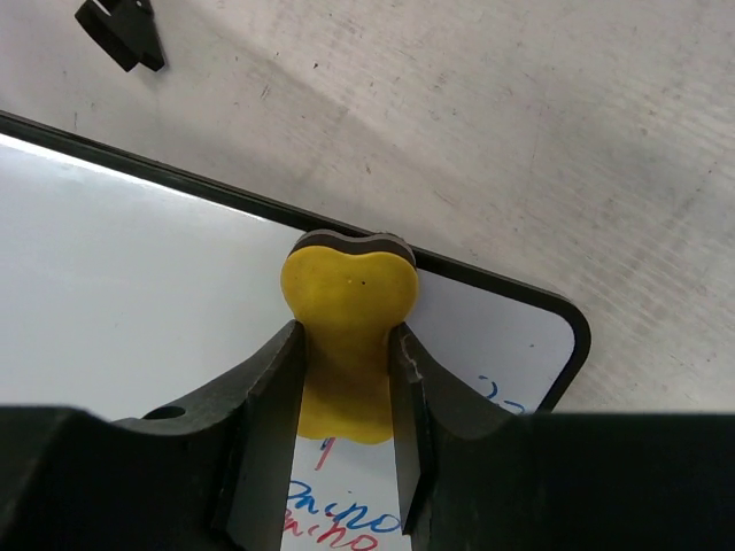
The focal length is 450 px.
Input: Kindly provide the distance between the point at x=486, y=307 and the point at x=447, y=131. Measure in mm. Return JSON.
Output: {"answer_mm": 70}
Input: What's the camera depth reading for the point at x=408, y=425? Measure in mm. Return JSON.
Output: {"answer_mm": 79}
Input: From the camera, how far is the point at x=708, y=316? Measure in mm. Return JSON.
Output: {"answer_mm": 145}
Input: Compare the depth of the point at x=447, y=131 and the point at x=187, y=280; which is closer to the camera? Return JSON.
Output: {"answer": "point at x=187, y=280"}
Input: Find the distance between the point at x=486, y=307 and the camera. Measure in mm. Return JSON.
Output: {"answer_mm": 163}
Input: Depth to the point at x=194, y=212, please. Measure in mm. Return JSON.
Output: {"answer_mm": 138}
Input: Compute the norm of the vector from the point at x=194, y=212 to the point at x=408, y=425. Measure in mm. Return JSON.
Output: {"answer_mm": 97}
